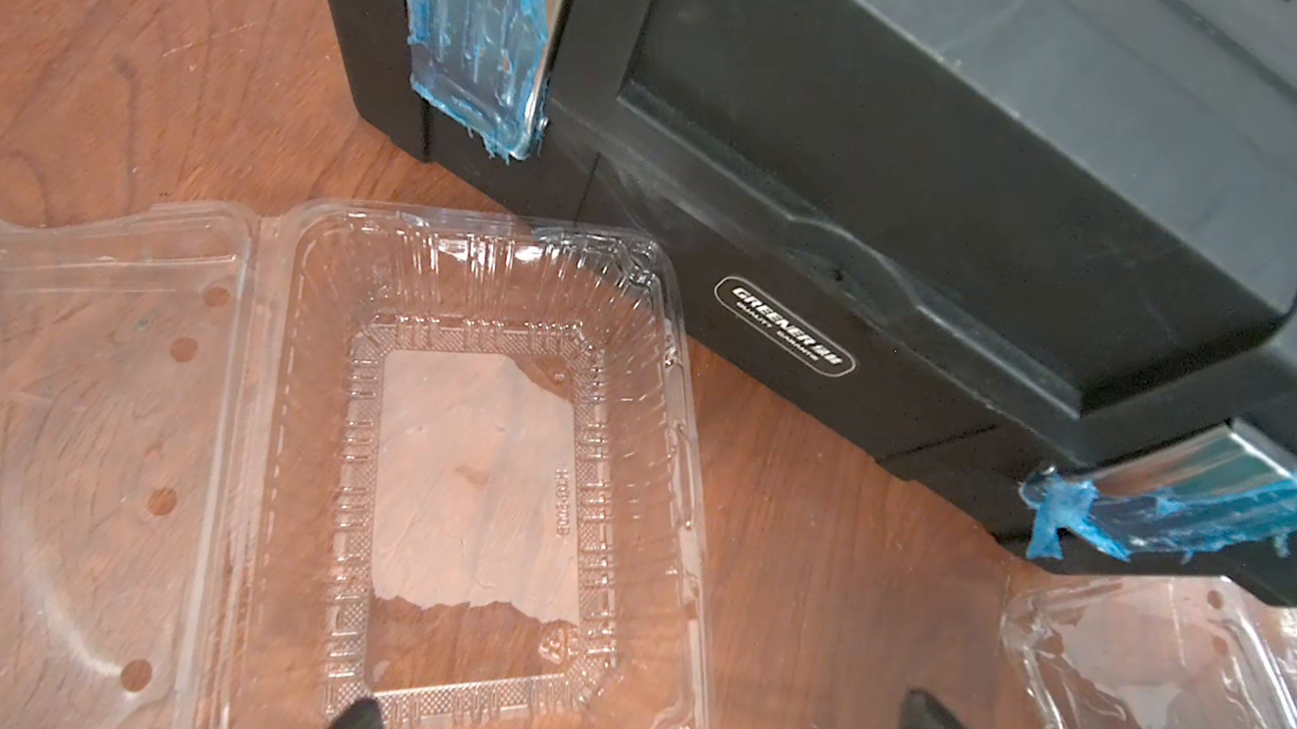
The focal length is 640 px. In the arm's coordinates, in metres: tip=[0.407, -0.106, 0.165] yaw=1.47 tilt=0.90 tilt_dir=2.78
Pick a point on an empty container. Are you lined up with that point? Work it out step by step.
Empty container: pixel (478, 496)
Where the gripper would land, going straight down: (523, 658)
Offset right in the image ≈ -0.021 m
Offset up in the image ≈ 0.052 m
Image right, in the arm's axes = (cos(yaw), sin(yaw)) = (cos(1.47), sin(1.47)) = (0.101, 0.995)
Image up, in the arm's axes = (-sin(yaw), cos(yaw)) = (-0.995, 0.101)
Move = offset right * image right + offset up * image up = -0.021 * (0.101, 0.995) + 0.052 * (-0.995, 0.101) = (-0.054, -0.016) m
Goal = tip + move = (0.407, -0.106) + (-0.054, -0.016) = (0.353, -0.122) m
Length of the move = sqrt((-0.054)^2 + (-0.016)^2) = 0.056 m
Lined up (within 0.02 m)? 0.056 >= 0.02, so no
